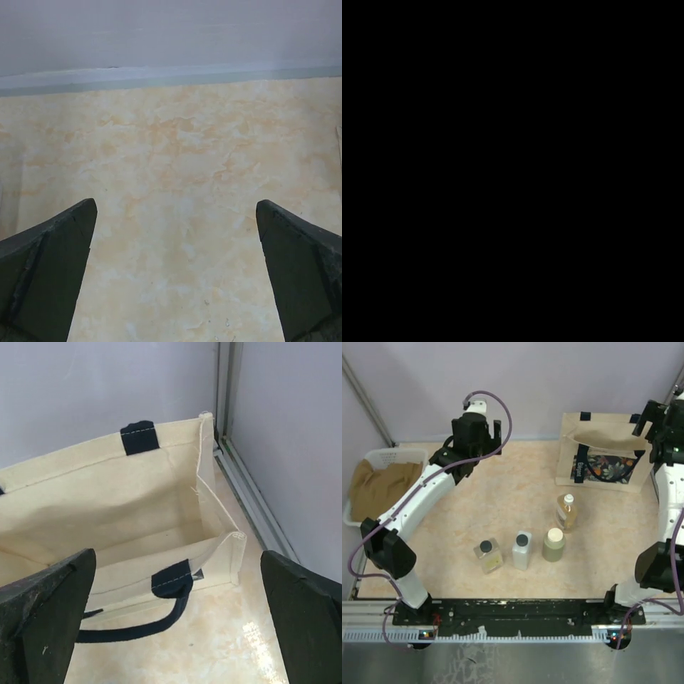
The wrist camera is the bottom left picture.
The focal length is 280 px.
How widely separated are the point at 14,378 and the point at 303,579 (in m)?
0.428

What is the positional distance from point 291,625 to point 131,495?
0.281 m

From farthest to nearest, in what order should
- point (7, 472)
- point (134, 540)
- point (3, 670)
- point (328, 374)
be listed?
point (134, 540), point (7, 472), point (328, 374), point (3, 670)

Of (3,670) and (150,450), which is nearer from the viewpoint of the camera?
(3,670)

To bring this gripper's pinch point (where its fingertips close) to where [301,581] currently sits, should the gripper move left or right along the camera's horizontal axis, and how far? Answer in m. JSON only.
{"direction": "right", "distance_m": 0.043}

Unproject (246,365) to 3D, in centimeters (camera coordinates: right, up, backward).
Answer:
(11.6, 22.9, -42.5)

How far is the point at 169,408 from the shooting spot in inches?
20.22

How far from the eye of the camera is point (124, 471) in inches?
12.93

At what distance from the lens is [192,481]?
0.368m

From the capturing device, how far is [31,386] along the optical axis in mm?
393

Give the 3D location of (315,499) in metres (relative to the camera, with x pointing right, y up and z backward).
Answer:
(0.204, 0.020, -0.383)

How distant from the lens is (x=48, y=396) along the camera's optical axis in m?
0.415

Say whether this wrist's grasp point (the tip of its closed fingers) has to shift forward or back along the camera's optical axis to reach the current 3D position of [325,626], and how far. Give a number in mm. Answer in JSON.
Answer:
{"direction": "back", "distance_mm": 67}

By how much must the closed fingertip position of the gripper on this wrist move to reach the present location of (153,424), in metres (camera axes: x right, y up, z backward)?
(-0.022, 0.113, -0.141)

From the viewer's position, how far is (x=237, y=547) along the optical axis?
256 millimetres

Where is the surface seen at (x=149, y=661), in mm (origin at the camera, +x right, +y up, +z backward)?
(-33, -232, -433)

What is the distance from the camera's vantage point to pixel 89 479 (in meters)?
0.326

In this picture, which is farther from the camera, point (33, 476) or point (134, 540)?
point (134, 540)

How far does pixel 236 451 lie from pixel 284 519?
0.186 metres

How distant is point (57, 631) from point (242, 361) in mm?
455

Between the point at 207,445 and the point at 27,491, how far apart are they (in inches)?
8.07

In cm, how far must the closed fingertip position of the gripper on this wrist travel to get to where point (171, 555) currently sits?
12.7

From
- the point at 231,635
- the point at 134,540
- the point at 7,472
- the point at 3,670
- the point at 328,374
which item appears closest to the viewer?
the point at 3,670

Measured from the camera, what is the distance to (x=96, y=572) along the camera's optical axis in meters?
0.309

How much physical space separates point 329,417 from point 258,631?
32.1cm

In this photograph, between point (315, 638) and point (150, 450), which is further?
point (150, 450)

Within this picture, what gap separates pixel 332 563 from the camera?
1.315ft
